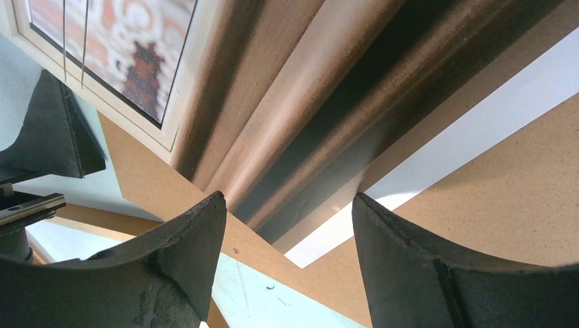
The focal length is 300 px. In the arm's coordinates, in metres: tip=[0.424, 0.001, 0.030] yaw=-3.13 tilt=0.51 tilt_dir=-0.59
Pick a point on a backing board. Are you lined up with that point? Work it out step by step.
Backing board: at (512, 204)
Spot straight below the gripper: (301, 179)
Error right in the picture ~ 0.094 m
Error up in the picture ~ 0.016 m, after correcting for the viewing angle (in raw pixels, the point is below the landing spot)
Picture right, in the arm's axes = (cos(yaw), sin(yaw)) = (cos(-3.13), sin(-3.13)) = (-1.000, -0.012)
Picture up, in the arm's axes = (-sin(yaw), cos(yaw)) = (0.012, -1.000)
Move = error right * picture right + error up * picture up = 0.094 * (-1.000, -0.012) + 0.016 * (0.012, -1.000) = (-0.094, -0.017) m
Goal = tip + move = (0.424, 0.001) + (-0.094, -0.017) = (0.330, -0.016) m
Distance to move = sqrt((-0.094)**2 + (-0.017)**2) = 0.096 m
Lined up (within 0.02 m)? 0.096 >= 0.02, so no
